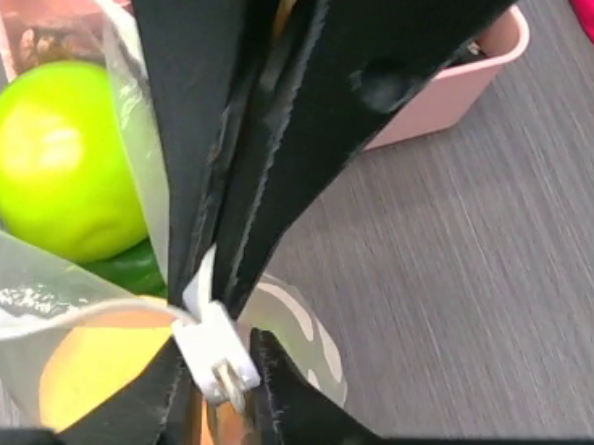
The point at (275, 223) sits 11.4 centimetres from the camera.
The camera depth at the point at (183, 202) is 11.5 centimetres.
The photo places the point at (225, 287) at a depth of 12.7 centimetres.
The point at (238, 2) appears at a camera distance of 8.3 centimetres.
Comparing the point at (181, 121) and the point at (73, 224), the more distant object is the point at (73, 224).
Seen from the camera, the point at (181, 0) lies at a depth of 8.5 centimetres.
